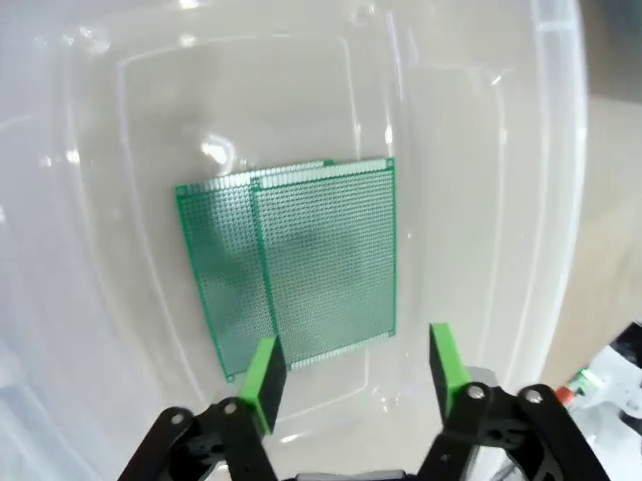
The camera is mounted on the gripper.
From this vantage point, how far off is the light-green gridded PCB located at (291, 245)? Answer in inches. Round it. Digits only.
8
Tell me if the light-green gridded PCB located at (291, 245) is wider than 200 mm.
No.
